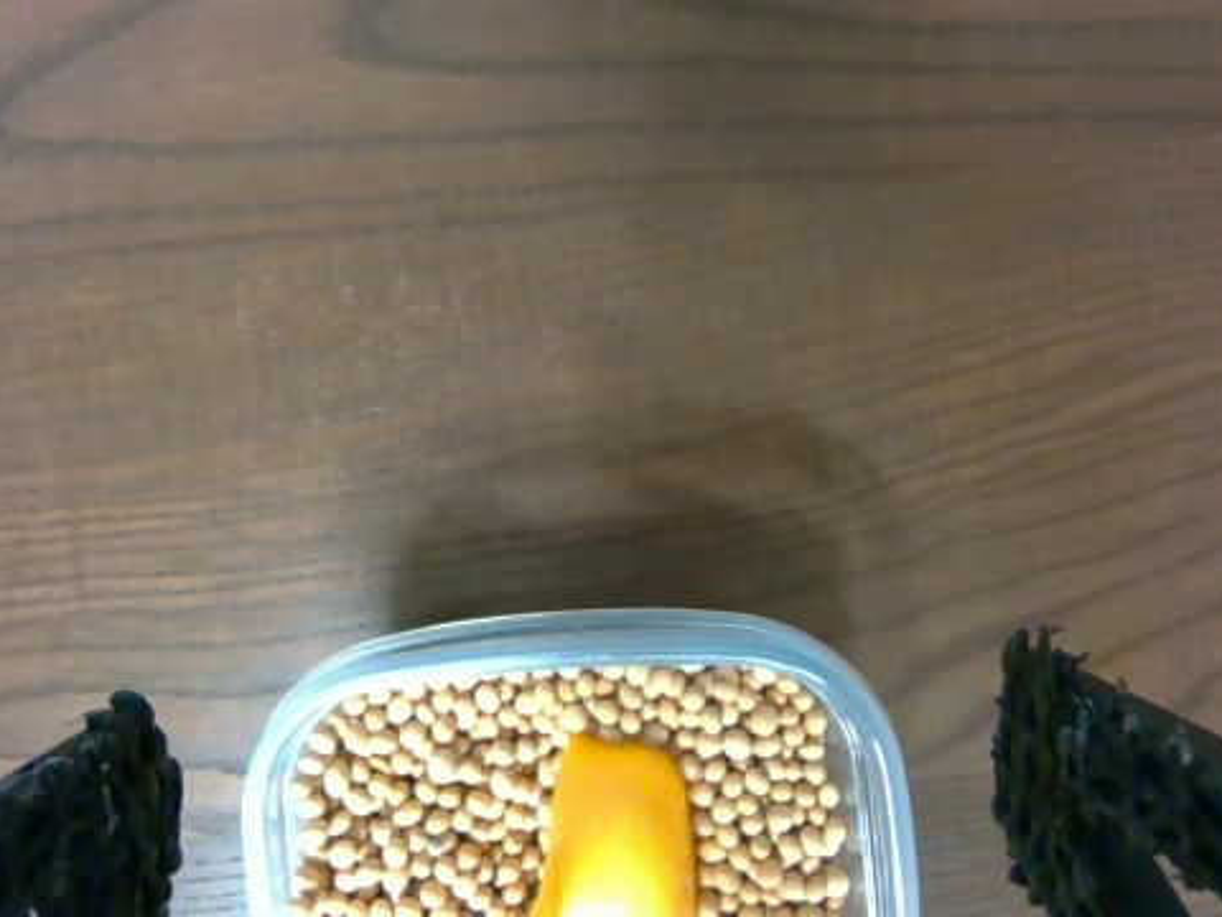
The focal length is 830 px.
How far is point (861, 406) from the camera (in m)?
0.261
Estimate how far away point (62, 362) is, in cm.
27.6
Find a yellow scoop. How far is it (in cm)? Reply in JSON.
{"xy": [622, 826], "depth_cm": 19.2}
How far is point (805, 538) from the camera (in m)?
0.263
